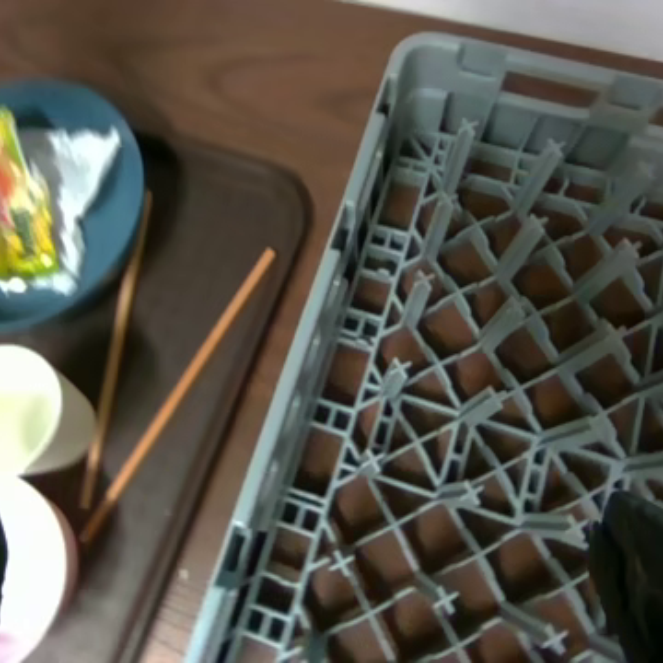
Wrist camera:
How long is a straight line from the fingertips to the brown tray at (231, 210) (cm)? Format: JSON
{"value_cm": 39.4}

